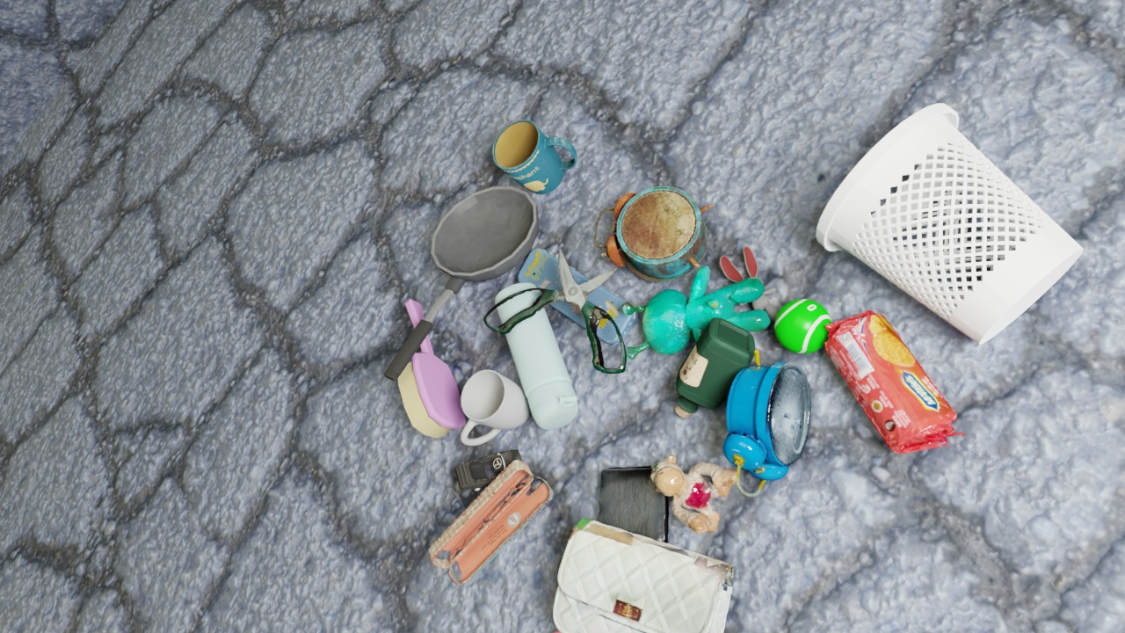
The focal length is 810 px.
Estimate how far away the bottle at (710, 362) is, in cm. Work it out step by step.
Edges: (738, 326), (682, 417)
Actual span ≈ 13.1 cm
Apparent span = √((738 − 682)² + (417 − 326)²) = 107 px
Depth = focal length × actual span ÷ apparent span = 810 × 13.1 ÷ 107 = 99.2 cm
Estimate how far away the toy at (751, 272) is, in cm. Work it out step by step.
Edges: (720, 256), (771, 319)
Actual span ≈ 10.2 cm
Apparent span = √((771 − 720)² + (319 − 256)²) = 81 px
Depth = focal length × actual span ÷ apparent span = 810 × 10.2 ÷ 81 = 102.0 cm
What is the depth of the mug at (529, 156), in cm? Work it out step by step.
Edges: (501, 131), (563, 177)
Actual span ≈ 11.7 cm
Apparent span = √((563 − 501)² + (177 − 131)²) = 77 px
Depth = focal length × actual span ÷ apparent span = 810 × 11.7 ÷ 77 = 123.1 cm
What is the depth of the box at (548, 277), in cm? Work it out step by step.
Edges: (524, 261), (627, 330)
Actual span ≈ 17.7 cm
Apparent span = √((627 − 524)² + (330 − 261)²) = 124 px
Depth = focal length × actual span ÷ apparent span = 810 × 17.7 ÷ 124 = 115.6 cm
